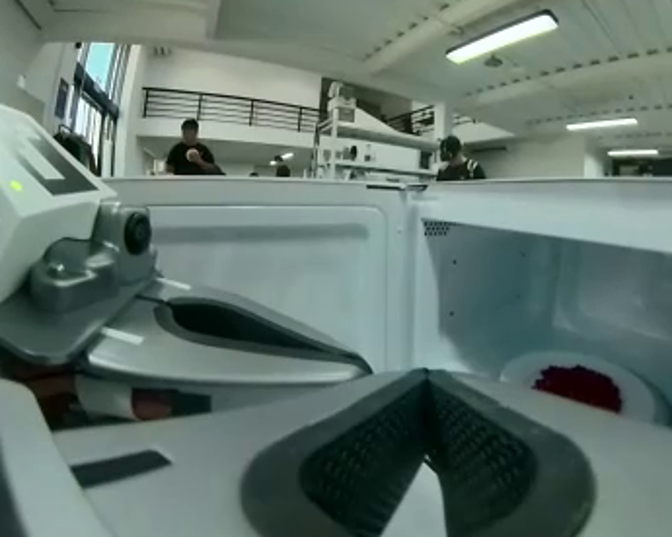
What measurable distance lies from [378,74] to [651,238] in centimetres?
390.9

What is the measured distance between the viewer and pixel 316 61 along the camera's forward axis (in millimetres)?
2987

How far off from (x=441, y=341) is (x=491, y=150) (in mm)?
4845

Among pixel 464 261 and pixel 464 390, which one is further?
pixel 464 261

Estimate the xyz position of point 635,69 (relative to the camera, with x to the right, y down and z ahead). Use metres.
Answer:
(3.130, -2.160, 1.612)

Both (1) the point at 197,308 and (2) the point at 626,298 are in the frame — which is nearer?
(1) the point at 197,308

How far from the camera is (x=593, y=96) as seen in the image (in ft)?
8.12

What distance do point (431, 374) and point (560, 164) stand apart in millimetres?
4882

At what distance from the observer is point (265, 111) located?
17.376 ft

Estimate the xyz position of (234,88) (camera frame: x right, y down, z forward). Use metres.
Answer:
(-2.094, -3.243, 5.080)

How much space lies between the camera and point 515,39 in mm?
1653

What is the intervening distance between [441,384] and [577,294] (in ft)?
1.31

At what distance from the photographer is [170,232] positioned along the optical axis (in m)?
0.24

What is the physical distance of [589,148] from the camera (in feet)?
10.27

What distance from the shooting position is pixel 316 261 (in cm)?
27.7

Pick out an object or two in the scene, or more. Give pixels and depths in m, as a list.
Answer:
- plate (639, 393): 0.177 m

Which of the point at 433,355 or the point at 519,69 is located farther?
the point at 519,69

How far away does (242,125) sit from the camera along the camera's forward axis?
5314 millimetres
